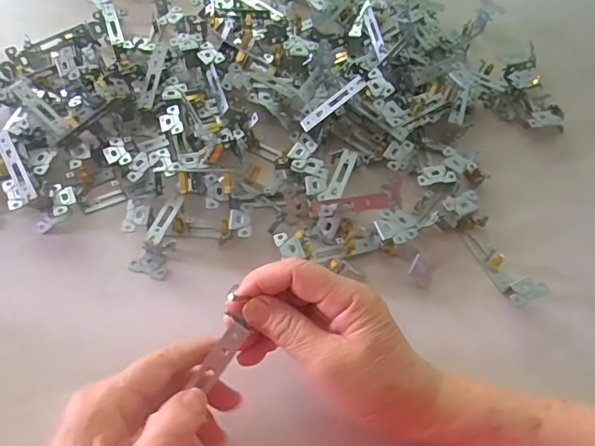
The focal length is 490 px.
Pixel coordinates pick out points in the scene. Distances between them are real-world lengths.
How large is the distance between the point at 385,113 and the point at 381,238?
4.73 inches

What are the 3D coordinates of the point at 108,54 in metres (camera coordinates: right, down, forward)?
(-0.201, -0.180, 0.523)

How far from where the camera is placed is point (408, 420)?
0.958ft

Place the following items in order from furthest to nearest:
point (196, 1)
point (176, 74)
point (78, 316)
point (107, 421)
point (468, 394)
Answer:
1. point (196, 1)
2. point (176, 74)
3. point (78, 316)
4. point (468, 394)
5. point (107, 421)

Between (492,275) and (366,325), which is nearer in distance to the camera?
(366,325)

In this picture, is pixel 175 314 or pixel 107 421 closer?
pixel 107 421

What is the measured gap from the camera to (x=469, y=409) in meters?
0.29

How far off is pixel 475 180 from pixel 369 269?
5.39 inches

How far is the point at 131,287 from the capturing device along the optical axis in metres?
0.40

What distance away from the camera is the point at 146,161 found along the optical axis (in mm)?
435

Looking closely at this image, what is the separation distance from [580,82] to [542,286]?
30.6cm

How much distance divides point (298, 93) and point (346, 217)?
0.13 m

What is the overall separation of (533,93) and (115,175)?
0.43 meters

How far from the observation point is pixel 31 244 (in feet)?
1.37

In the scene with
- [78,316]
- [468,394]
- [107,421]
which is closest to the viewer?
[107,421]

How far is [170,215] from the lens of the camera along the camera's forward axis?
0.41 metres

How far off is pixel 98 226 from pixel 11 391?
0.470 ft

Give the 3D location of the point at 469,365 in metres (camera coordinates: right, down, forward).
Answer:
(0.131, 0.108, 0.372)

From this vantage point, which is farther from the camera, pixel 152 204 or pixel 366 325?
pixel 152 204

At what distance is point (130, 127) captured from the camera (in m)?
0.48

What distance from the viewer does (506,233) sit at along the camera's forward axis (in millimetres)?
436

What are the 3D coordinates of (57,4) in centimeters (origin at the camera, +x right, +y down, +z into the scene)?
(-28.1, -25.6, 57.4)

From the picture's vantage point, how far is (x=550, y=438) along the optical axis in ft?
0.94
